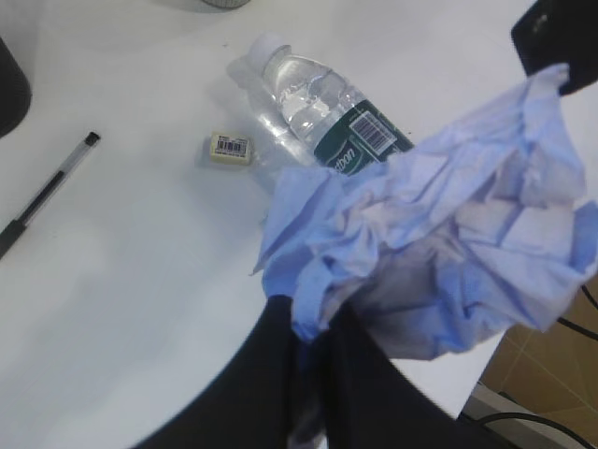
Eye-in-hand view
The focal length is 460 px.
the point at (x=22, y=374) depth from viewpoint	296 mm.
depth at the point at (x=138, y=42)	388 mm.
nearer to lens (the point at (x=458, y=231) / the point at (x=165, y=225))	The point at (x=458, y=231).
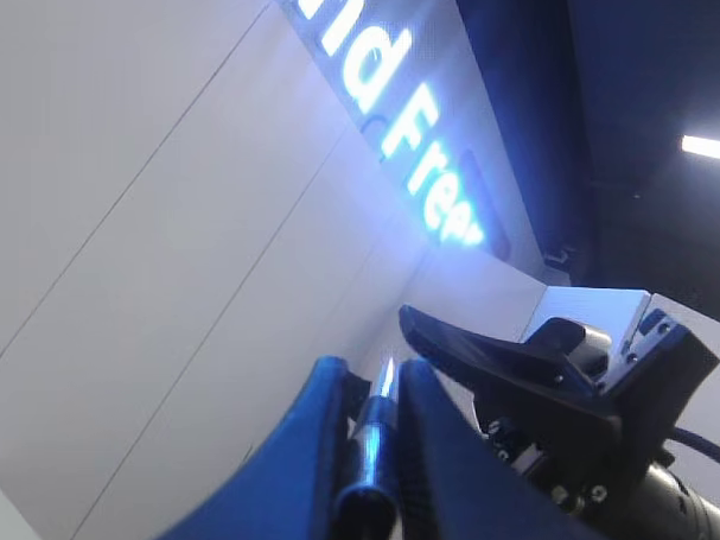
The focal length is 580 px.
the point at (x=459, y=99) depth from viewpoint	2233 mm.
depth at the point at (x=381, y=280)	1612 mm.
nearer to lens (the point at (x=496, y=6) / the point at (x=514, y=128))	The point at (x=496, y=6).
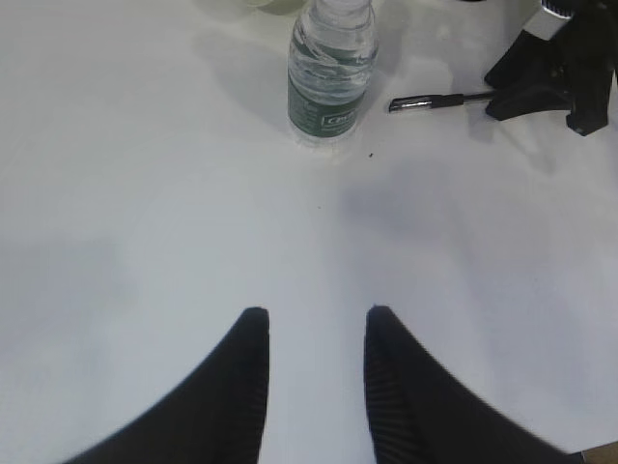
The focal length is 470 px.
the point at (x=32, y=150) depth from viewpoint	400 mm.
depth at the point at (x=231, y=290)	377 mm.
